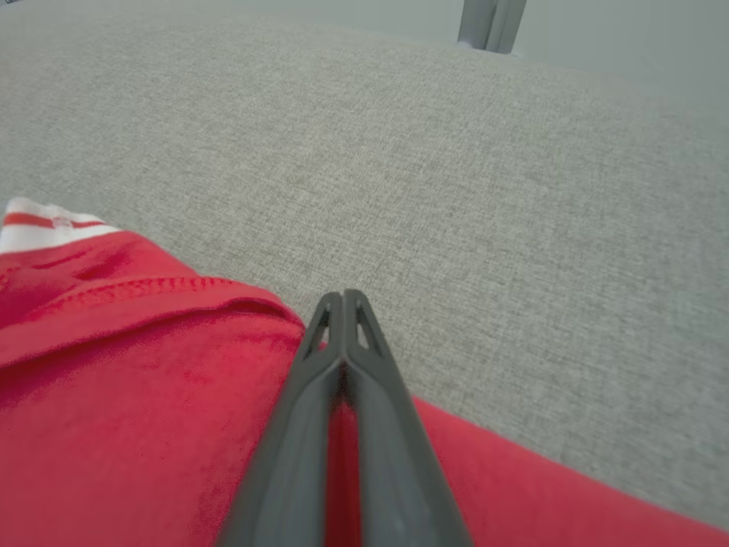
**Question:** Figure out whether the spot at pixel 715,48 or the red cloth near 71,395 is nearer the camera.
1) the red cloth near 71,395
2) the spot at pixel 715,48
**Answer:** 1

**Question:** What's the distance to the spot at pixel 529,305 from the camera position?
1) 1.4cm
2) 6.1cm
3) 12.7cm
4) 2.9cm
**Answer:** 3

**Question:** Along the viewing direction, how far away is the spot at pixel 339,346?
1) 8.0cm
2) 5.5cm
**Answer:** 1

